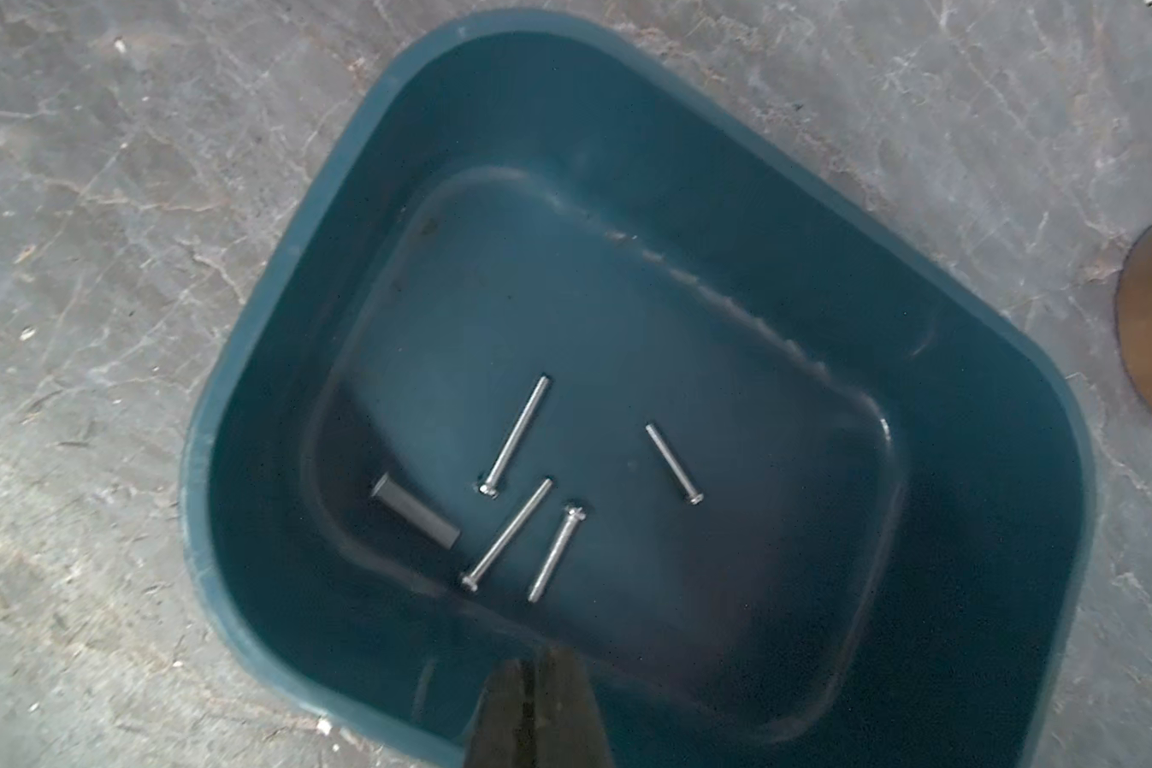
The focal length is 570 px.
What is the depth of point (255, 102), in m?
0.188
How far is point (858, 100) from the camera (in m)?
0.251
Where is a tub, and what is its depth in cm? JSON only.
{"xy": [989, 449], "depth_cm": 20.6}
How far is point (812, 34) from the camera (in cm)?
24.7
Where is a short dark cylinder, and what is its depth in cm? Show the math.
Pixel: (412, 511)
Opposite edges: (375, 482), (457, 539)
Apparent span = √((457 - 375)² + (539 - 482)²) = 100 px
Real span ≈ 3.2 cm
Depth = focal length × real span / apparent span = 570 × 3.2 / 100 = 18.2 cm
